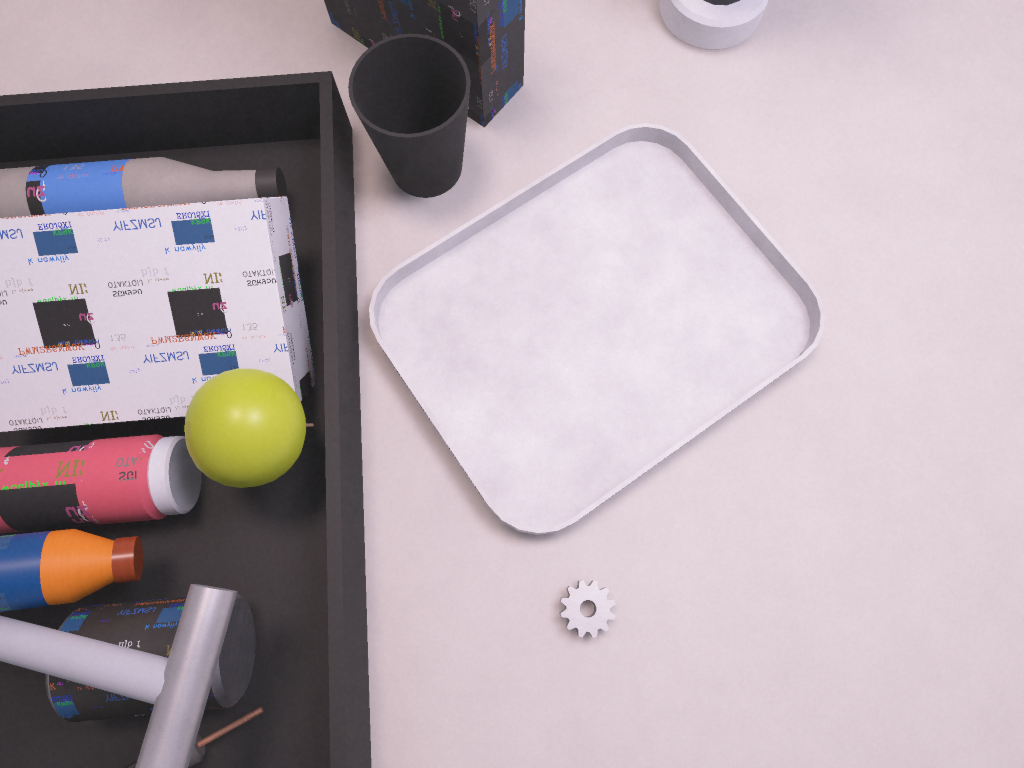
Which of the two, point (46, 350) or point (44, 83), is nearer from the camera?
point (46, 350)

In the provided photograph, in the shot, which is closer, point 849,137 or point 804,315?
point 804,315

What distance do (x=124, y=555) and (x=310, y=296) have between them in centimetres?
24.2

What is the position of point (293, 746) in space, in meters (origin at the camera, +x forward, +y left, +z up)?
(0.495, 0.155, -0.258)

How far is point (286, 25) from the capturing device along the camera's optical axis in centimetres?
66.4

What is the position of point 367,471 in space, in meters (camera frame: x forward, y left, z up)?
(0.551, 0.114, -0.069)

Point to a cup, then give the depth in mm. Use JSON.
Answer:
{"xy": [412, 103], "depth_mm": 591}

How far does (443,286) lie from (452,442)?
0.441ft

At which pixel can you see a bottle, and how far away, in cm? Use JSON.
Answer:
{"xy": [63, 566], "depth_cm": 44.5}

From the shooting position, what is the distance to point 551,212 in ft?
1.994

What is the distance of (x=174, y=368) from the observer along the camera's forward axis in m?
0.494

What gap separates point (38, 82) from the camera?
2.124 ft

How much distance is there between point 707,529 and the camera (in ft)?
1.766

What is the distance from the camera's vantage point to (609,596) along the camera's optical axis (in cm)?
52.5

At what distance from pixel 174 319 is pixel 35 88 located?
1.142 feet

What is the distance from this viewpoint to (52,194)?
547 millimetres

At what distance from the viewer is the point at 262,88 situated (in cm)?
56.0

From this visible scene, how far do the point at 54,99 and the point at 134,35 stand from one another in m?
0.149

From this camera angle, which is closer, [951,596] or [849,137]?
[951,596]
